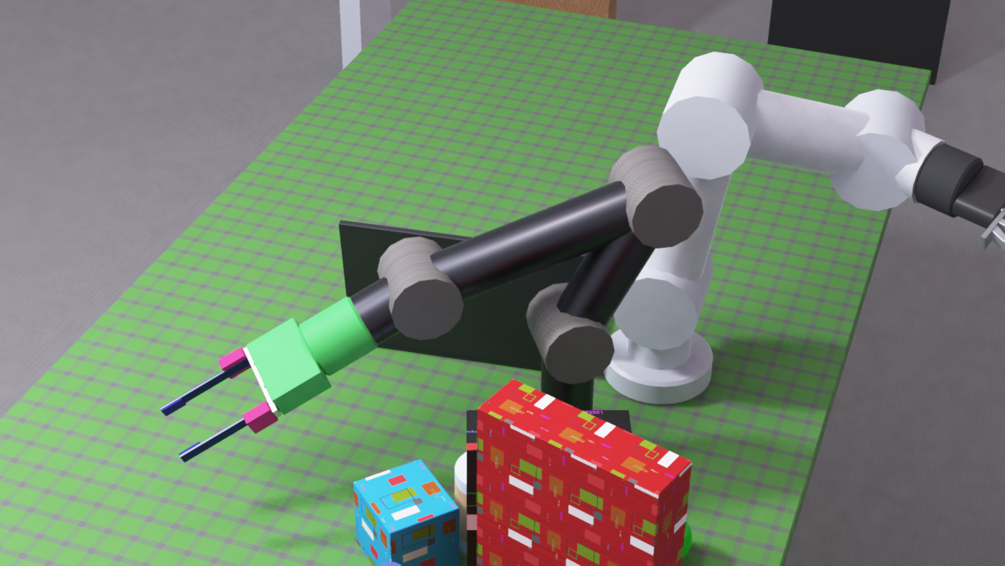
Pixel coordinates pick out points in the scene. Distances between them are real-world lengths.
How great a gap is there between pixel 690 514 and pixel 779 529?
9.9 centimetres

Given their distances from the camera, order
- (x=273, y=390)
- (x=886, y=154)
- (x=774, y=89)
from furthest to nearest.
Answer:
1. (x=774, y=89)
2. (x=886, y=154)
3. (x=273, y=390)

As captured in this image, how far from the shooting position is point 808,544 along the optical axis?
9.730 ft

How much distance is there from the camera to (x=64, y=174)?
4043 millimetres

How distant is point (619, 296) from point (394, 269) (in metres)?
0.245

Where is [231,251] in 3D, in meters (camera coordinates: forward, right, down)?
(2.228, -0.378, -0.044)

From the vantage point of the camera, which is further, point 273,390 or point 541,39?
point 541,39

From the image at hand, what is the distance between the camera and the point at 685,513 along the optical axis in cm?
142.1

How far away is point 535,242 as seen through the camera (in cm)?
169.0

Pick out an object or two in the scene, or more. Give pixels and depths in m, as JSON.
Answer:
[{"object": "box", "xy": [406, 518], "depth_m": 1.658}]

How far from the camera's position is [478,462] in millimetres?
1481

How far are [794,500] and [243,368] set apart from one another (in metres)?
0.638

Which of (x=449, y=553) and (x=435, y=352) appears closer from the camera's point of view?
(x=449, y=553)

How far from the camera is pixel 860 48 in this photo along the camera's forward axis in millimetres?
4518

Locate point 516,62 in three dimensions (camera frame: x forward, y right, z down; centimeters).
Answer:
(272.3, 2.4, -37.6)

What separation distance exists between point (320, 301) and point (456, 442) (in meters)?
0.344

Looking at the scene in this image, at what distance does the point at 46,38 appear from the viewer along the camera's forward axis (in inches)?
184.56

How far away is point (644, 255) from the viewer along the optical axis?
1709 millimetres
